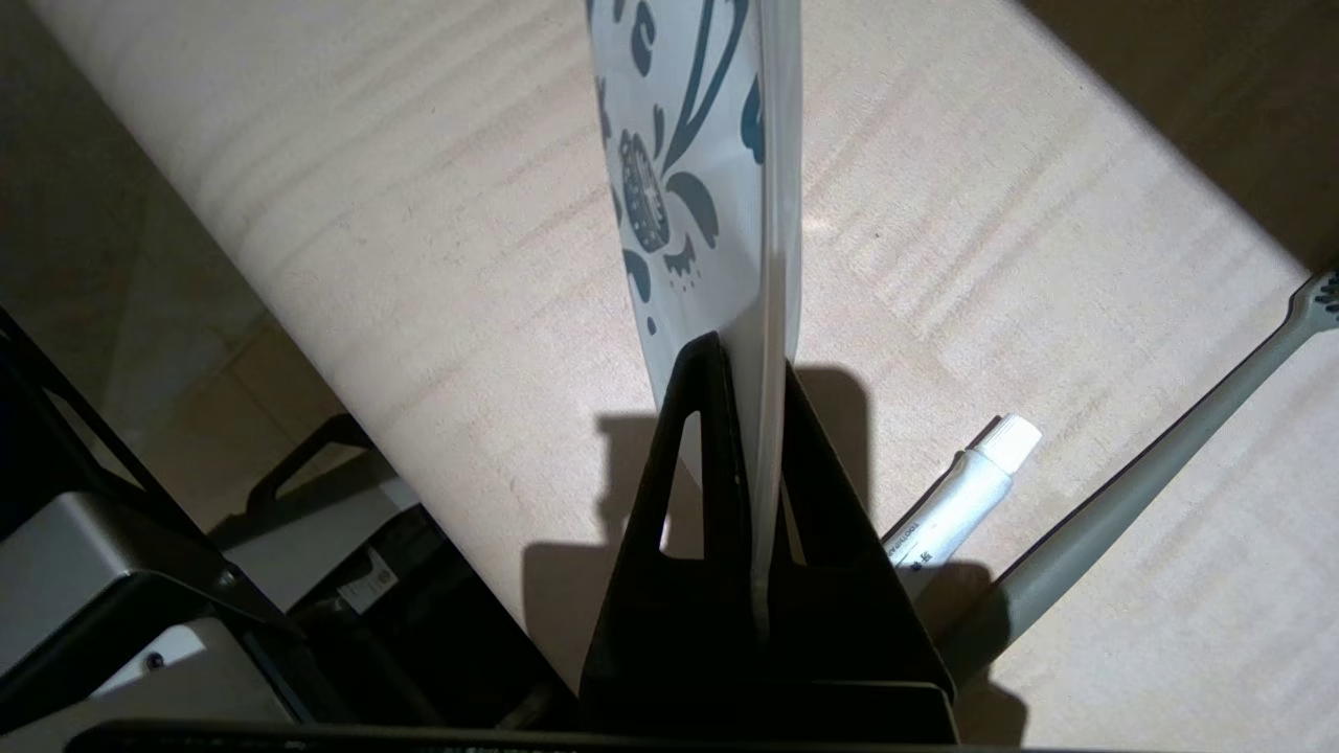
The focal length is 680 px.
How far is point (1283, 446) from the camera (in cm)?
15.5
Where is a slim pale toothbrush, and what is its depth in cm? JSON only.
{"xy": [1150, 481], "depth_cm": 15.4}
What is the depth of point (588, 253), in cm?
17.5
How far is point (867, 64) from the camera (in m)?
0.17
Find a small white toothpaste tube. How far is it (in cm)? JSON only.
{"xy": [968, 491], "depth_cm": 15.4}
